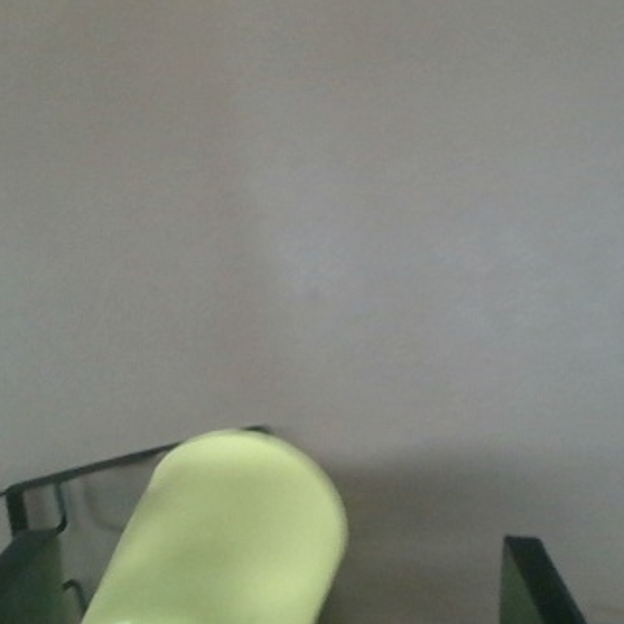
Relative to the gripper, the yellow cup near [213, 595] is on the left.
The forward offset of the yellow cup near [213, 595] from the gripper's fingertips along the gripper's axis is 6 millimeters.
